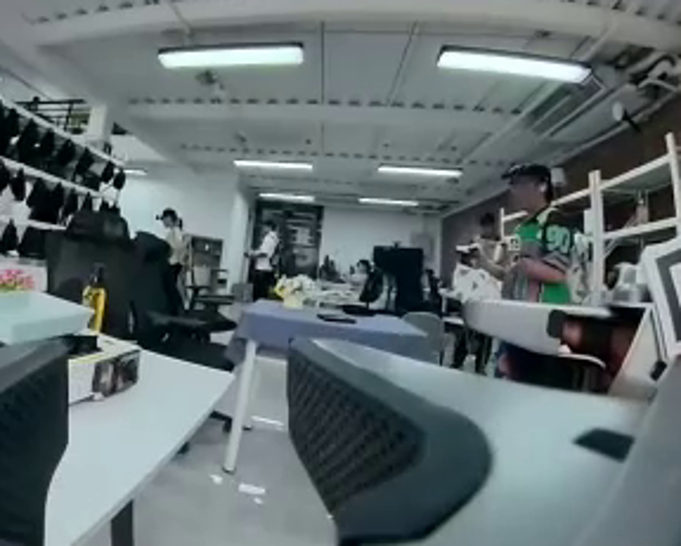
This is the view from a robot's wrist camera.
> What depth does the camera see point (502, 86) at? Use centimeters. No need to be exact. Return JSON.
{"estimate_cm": 348}
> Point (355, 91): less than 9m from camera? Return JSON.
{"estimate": true}
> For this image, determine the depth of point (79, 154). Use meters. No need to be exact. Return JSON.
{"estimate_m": 2.47}
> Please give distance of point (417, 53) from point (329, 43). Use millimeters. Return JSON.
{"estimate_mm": 782}
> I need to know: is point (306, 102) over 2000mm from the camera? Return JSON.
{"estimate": true}
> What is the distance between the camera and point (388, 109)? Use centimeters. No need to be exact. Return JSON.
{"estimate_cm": 406}
